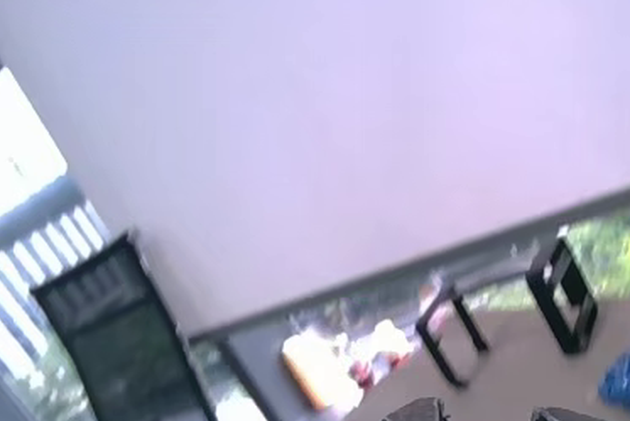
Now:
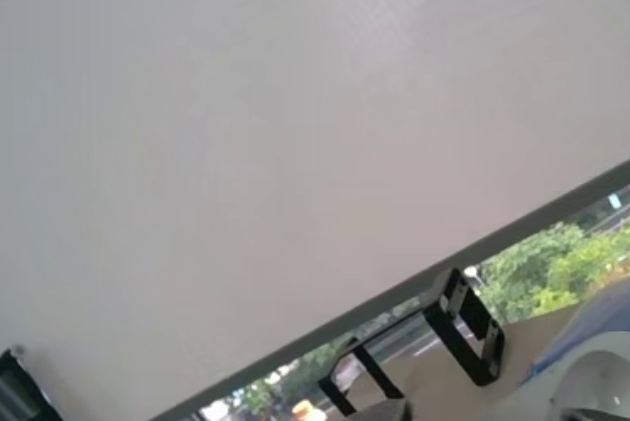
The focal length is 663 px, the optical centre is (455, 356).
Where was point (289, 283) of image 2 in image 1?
[392, 210]
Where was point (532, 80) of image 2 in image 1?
out of view
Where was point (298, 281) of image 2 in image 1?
[401, 210]
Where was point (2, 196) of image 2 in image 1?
[135, 83]
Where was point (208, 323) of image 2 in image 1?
[309, 235]
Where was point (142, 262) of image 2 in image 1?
[256, 167]
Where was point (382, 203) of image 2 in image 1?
[497, 147]
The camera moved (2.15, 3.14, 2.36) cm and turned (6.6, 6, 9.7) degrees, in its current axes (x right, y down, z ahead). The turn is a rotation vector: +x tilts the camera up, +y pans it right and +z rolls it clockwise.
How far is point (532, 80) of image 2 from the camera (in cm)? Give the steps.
Same point in image 1: out of view, so can't triangulate
Depth by eye ≈ 76.6 cm
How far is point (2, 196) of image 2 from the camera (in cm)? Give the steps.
Same point in image 1: (135, 83)
Lens distortion: too large to triangulate
Depth by eye ≈ 112.6 cm
